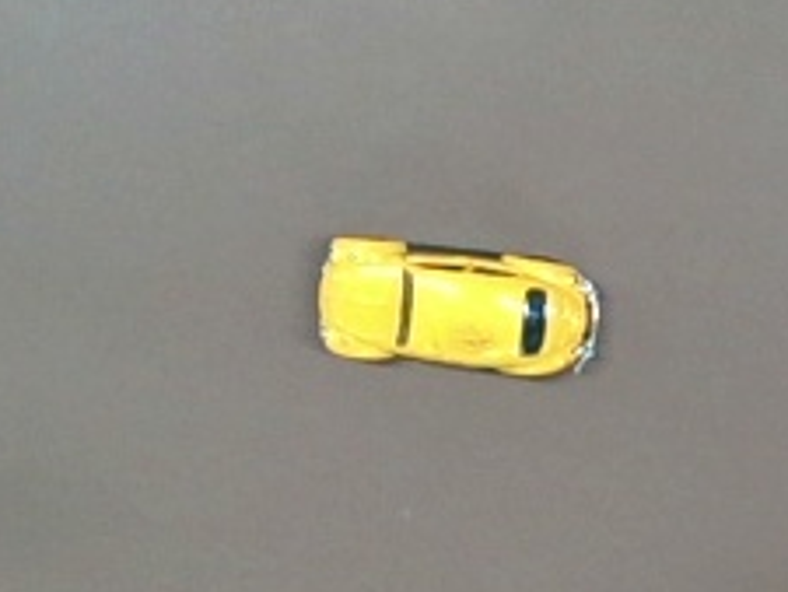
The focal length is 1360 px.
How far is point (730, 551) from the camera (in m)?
0.57
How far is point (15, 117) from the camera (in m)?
0.55
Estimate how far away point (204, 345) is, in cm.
56.3
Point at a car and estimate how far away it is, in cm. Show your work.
Location: (502, 313)
Opposite edges: (318, 293), (597, 322)
Apparent span = sqrt((597 - 318)^2 + (322 - 293)^2) = 281 px
Real span ≈ 10.9 cm
Depth = focal length * real span / apparent span = 1360 * 10.9 / 281 = 52.8 cm
